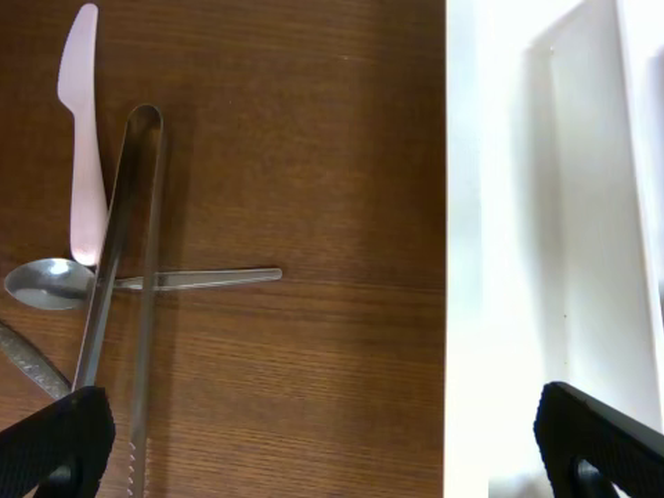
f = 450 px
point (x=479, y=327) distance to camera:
193 mm
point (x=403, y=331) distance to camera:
240 mm
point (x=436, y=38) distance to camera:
288 mm
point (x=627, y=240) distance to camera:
212 mm
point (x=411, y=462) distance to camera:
223 mm
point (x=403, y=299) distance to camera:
244 mm
